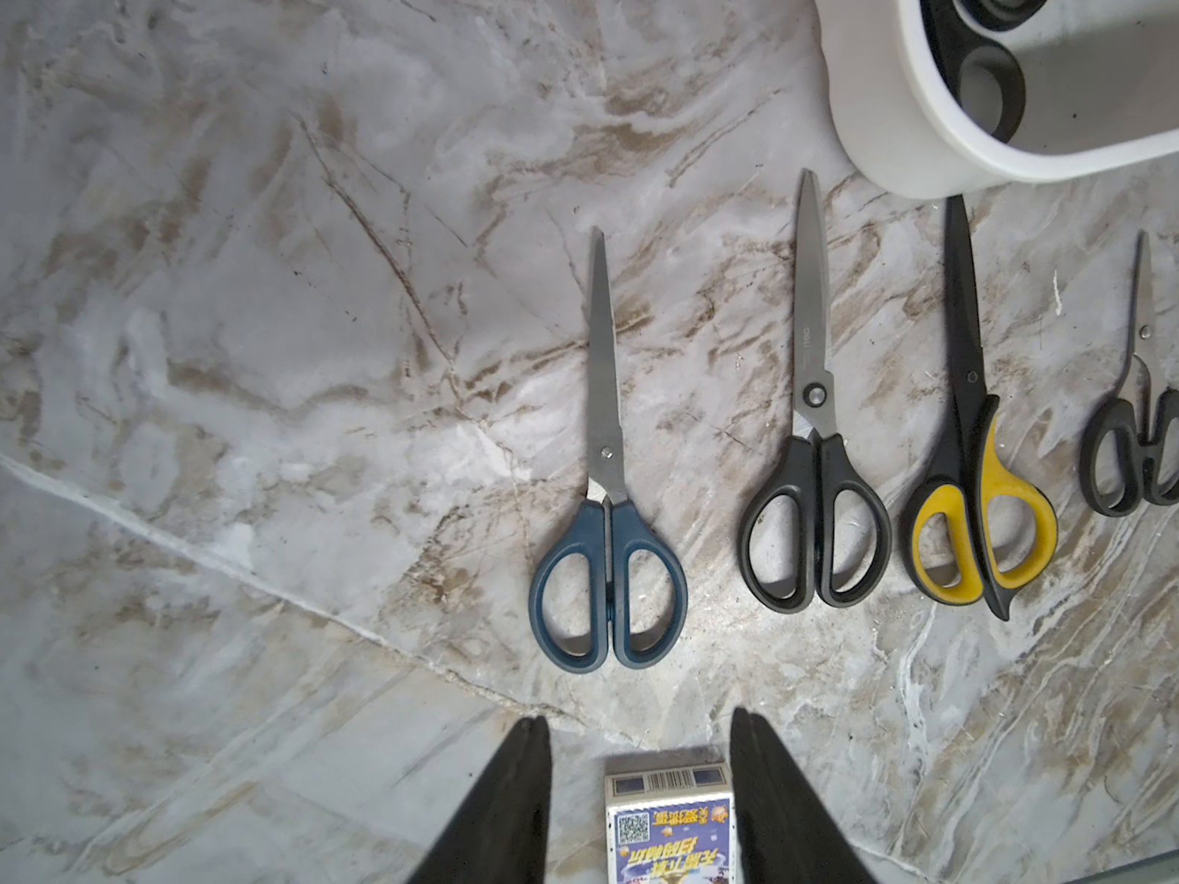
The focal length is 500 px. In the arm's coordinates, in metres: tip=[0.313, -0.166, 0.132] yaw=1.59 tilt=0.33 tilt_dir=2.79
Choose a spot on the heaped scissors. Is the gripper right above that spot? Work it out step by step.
Heaped scissors: pixel (610, 532)
Where the gripper would land: (611, 545)
Offset right in the picture ≈ 0.000 m
Offset up in the picture ≈ 0.004 m
Picture right, in the arm's axes = (cos(yaw), sin(yaw)) = (cos(1.59), sin(1.59)) = (-0.019, 1.000)
Picture up, in the arm's axes = (-sin(yaw), cos(yaw)) = (-1.000, -0.019)
Move = offset right × picture right + offset up × picture up = 0.000 × (-0.019, 1.000) + 0.004 × (-1.000, -0.019) = (-0.004, 0.000) m
New position = tip + move = (0.313, -0.166) + (-0.004, 0.000) = (0.309, -0.166) m
Distance to move = √((-0.004)² + 0.000²) = 0.004 m
Lined up (within 0.02 m)? 0.004 < 0.02, so yes
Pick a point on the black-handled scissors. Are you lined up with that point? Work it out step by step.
Black-handled scissors: pixel (1165, 407)
Where the gripper would land: (611, 545)
Offset right in the picture ≈ 0.249 m
Offset up in the picture ≈ 0.049 m
Picture right, in the arm's axes = (cos(yaw), sin(yaw)) = (cos(1.59), sin(1.59)) = (-0.019, 1.000)
Picture up, in the arm's axes = (-sin(yaw), cos(yaw)) = (-1.000, -0.019)
Move = offset right × picture right + offset up × picture up = 0.249 × (-0.019, 1.000) + 0.049 × (-1.000, -0.019) = (-0.054, 0.248) m
New position = tip + move = (0.313, -0.166) + (-0.054, 0.248) = (0.259, 0.082) m
Distance to move = √((-0.054)² + 0.248²) = 0.254 m
Lined up (within 0.02 m)? 0.254 ≥ 0.02, so no
